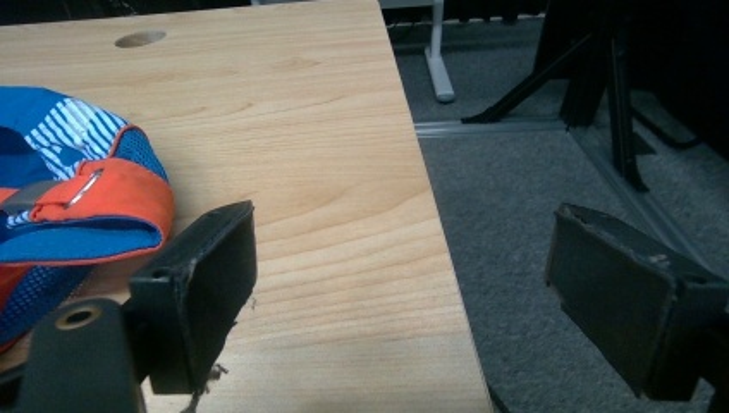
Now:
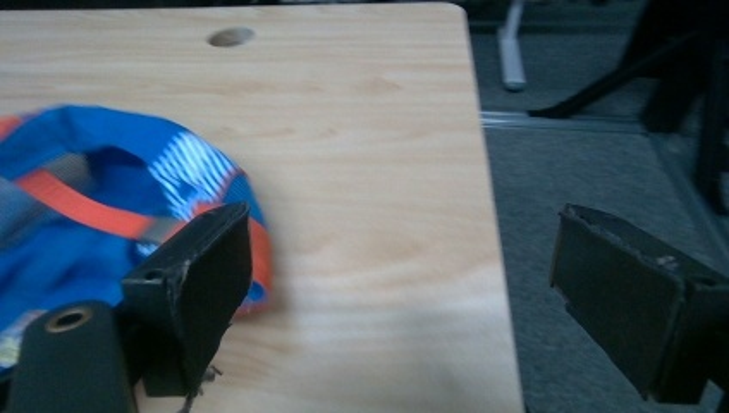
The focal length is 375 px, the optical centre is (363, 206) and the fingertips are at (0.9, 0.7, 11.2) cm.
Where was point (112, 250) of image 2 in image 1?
out of view
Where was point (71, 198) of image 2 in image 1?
out of view
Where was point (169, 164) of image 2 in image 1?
[49, 130]
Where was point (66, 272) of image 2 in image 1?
out of view
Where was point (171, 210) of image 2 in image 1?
[50, 178]
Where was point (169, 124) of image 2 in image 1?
[51, 93]
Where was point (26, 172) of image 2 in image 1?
out of view
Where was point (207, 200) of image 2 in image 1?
[94, 160]
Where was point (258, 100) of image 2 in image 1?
[169, 87]
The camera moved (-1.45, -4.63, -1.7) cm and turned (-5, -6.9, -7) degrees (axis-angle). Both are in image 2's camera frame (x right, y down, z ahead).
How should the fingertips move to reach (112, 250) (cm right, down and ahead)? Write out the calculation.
Same point in image 1: out of view, so can't triangulate
Depth by eye ≈ 19.5 cm
Right of the camera = (x - centre x) × depth / focal length = (112 - 363) × 19.5 / 375 = -13.1 cm
Down from the camera = (y - centre y) × depth / focal length = (250 - 206) × 19.5 / 375 = 2.3 cm
Offset = (right, down, depth) - fingertips = (-13.1, 2.3, 19.5) - (0.9, 0.7, 11.2) = (-14.0, 1.6, 8.3) cm
If I closed now, would that point be between the fingertips? no
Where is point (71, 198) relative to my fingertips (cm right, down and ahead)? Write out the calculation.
Same point in image 1: out of view, so can't triangulate
Depth by eye ≈ 21.0 cm
Right of the camera ≈ -16.6 cm
Down from the camera ≈ -0.4 cm
Offset = (right, down, depth) - fingertips = (-16.6, -0.4, 21.0) - (0.9, 0.7, 11.2) = (-17.5, -1.1, 9.8) cm
If I closed now, would that point be between the fingertips? no
